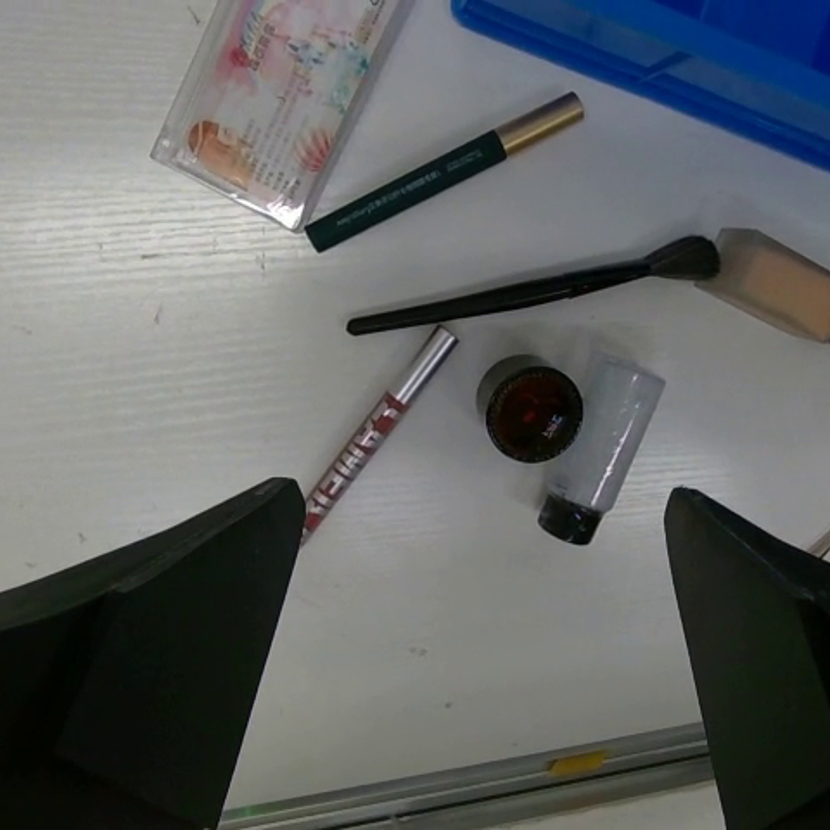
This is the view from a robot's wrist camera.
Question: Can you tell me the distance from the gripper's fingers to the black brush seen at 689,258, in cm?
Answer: 21.1 cm

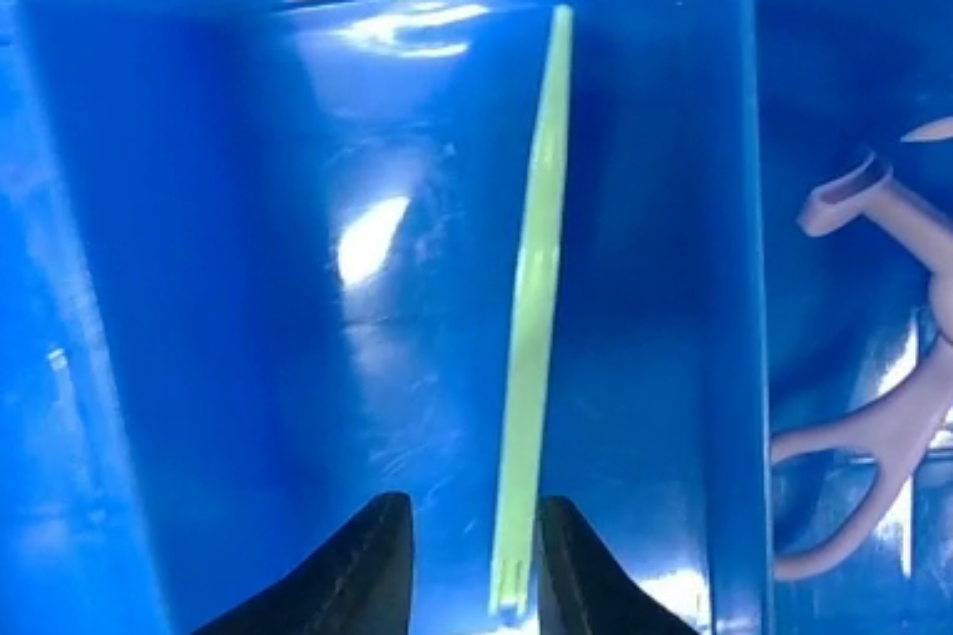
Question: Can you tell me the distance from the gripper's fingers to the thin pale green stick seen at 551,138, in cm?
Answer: 6.2 cm

